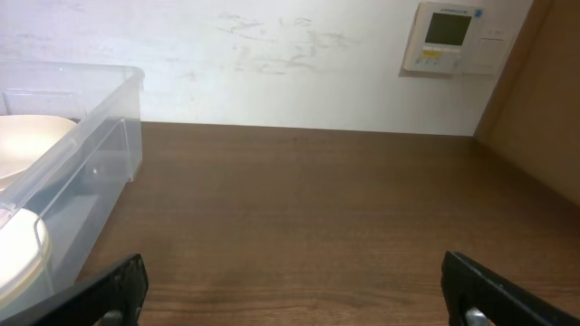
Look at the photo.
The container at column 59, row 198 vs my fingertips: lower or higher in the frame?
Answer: Higher
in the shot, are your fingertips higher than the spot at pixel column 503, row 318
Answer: Yes
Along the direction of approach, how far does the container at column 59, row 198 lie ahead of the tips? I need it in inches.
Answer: Approx. 4.7 in
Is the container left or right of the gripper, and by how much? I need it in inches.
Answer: 7.0 in left
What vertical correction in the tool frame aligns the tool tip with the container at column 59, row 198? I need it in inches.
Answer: 1.9 in down
